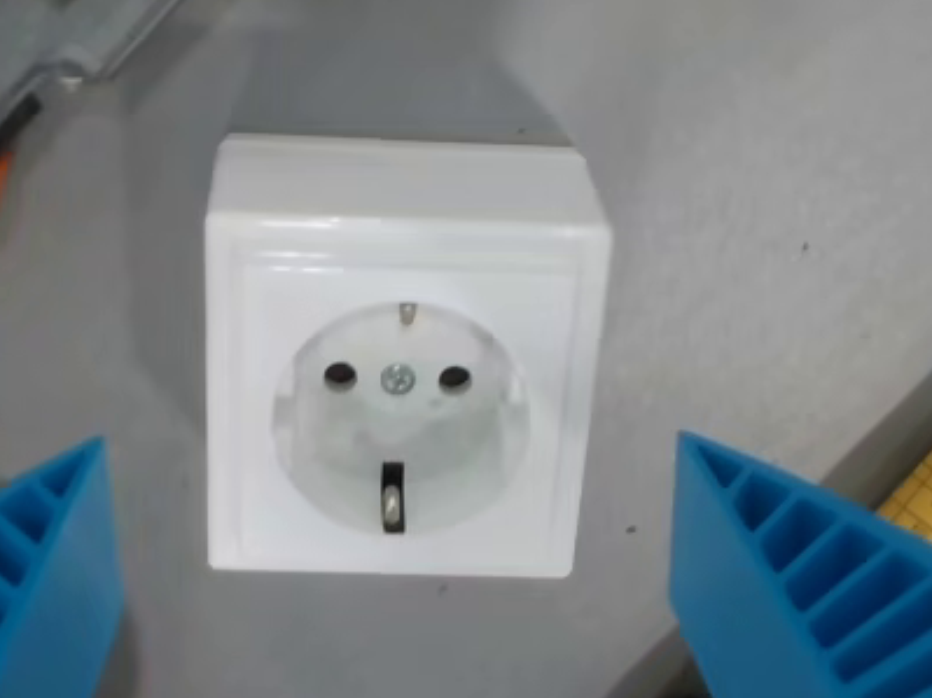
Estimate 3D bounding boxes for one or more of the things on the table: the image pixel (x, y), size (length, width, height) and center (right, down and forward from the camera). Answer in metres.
1. white power socket: [402, 337], [0.060, 0.060, 0.050], [-0.012, -0.001, 0.240] m

